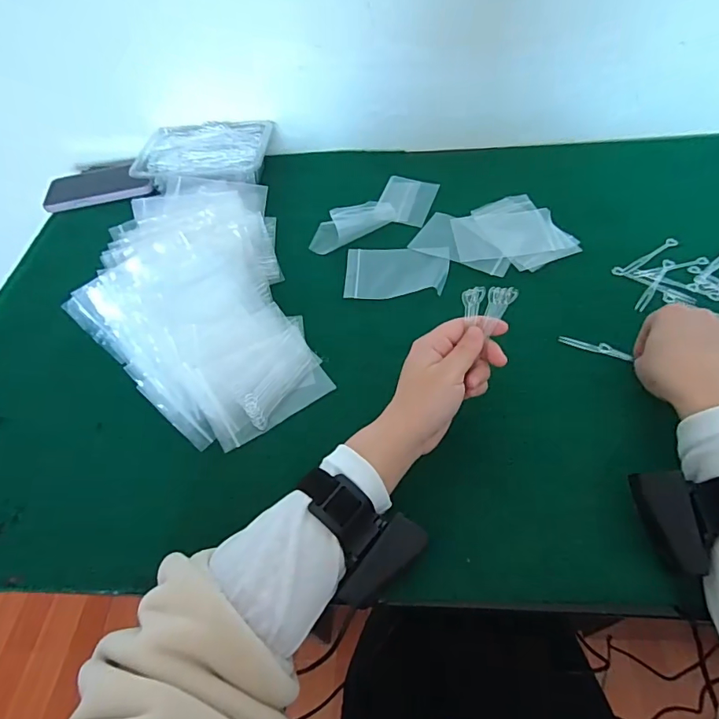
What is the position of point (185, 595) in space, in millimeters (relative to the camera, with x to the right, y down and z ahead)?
(-105, 143, 284)

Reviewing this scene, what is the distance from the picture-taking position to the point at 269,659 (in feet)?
0.94

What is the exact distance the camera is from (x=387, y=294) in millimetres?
525

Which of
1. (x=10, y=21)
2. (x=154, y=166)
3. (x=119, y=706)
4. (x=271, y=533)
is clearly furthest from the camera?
(x=10, y=21)

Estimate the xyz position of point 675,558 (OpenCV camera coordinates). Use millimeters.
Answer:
(213, 135, 308)

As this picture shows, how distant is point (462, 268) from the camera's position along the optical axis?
1.755 ft

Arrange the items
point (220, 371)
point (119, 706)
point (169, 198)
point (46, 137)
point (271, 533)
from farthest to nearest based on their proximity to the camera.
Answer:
point (46, 137) → point (169, 198) → point (220, 371) → point (271, 533) → point (119, 706)

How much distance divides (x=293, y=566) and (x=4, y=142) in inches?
38.47

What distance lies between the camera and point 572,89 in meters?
0.62

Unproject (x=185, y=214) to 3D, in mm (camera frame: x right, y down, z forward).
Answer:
(-198, -164, 547)

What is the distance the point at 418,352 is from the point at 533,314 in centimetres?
18.0

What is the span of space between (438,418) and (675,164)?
0.66m

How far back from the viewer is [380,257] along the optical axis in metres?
0.56

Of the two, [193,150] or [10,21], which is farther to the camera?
[10,21]

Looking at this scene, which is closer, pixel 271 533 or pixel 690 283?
pixel 271 533

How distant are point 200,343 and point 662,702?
49.5 cm

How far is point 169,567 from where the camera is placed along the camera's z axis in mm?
304

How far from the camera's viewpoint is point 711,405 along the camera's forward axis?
32.7cm

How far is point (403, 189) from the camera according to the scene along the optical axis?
62.8 cm

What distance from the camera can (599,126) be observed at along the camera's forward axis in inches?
25.21

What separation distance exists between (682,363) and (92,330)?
0.53 metres

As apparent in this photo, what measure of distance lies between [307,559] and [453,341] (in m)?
0.20

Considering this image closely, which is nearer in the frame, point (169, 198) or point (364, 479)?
point (364, 479)
